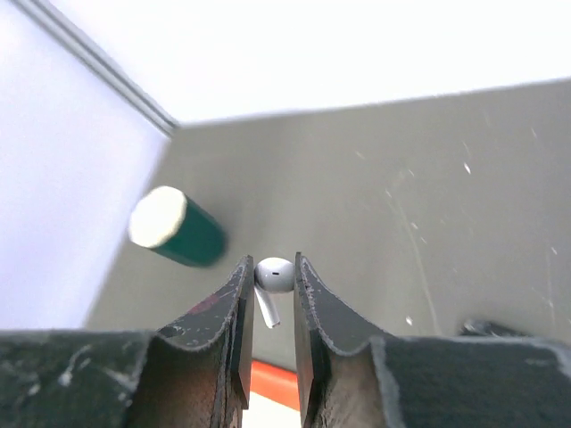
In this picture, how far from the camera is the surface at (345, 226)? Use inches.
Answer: around 17.3 in
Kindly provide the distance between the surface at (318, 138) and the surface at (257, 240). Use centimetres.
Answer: around 17.8 cm
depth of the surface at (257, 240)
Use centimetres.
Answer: around 49.2 cm
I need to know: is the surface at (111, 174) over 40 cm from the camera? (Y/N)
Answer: Y
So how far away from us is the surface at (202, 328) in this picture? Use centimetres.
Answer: around 7.7 cm
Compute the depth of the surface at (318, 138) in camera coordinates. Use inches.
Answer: around 20.7 in
